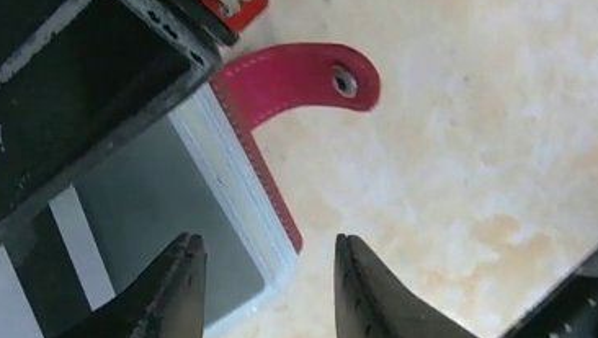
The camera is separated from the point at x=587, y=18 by 12.5 in.
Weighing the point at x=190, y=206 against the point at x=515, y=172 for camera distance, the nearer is the point at x=190, y=206.
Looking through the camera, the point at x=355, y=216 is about 9.7 in away.
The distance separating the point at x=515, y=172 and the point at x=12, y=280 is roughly 8.1 in.
